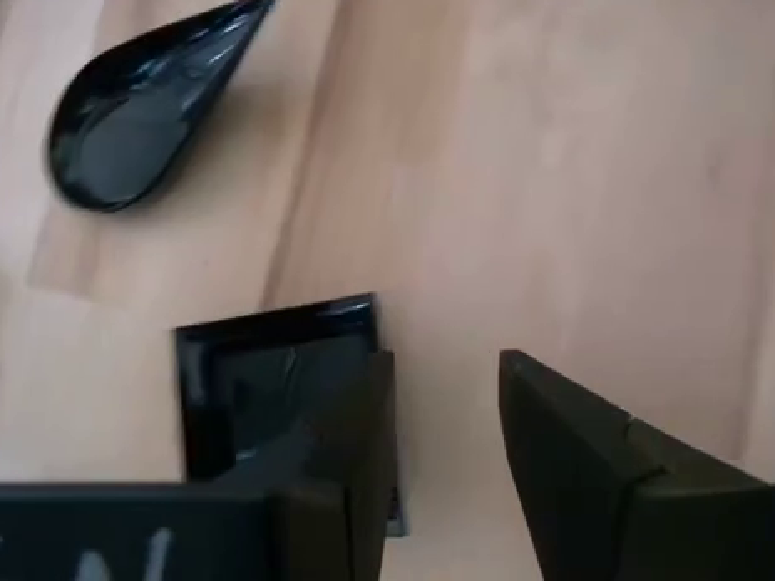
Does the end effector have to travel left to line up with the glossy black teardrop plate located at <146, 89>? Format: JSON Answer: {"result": true}
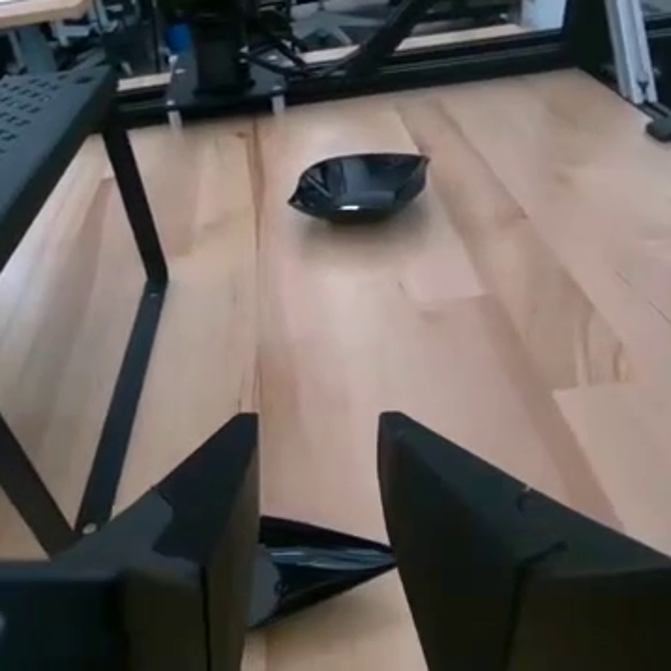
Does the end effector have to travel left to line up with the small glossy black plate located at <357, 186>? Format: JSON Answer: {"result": false}
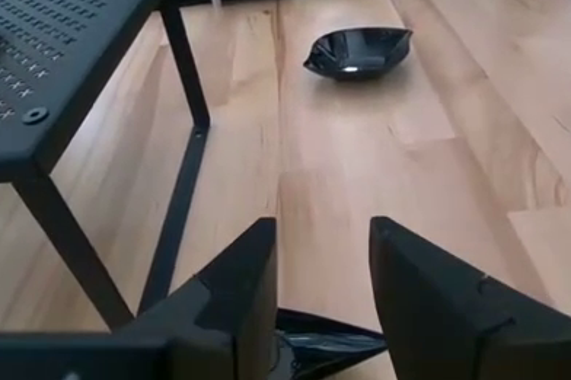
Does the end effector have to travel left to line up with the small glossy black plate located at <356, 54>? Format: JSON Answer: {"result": false}
